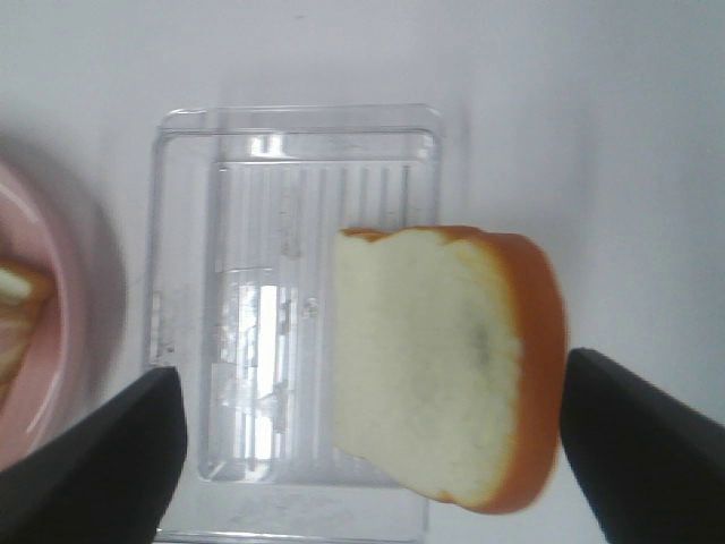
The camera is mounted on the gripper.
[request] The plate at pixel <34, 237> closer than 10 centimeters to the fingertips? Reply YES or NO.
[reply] NO
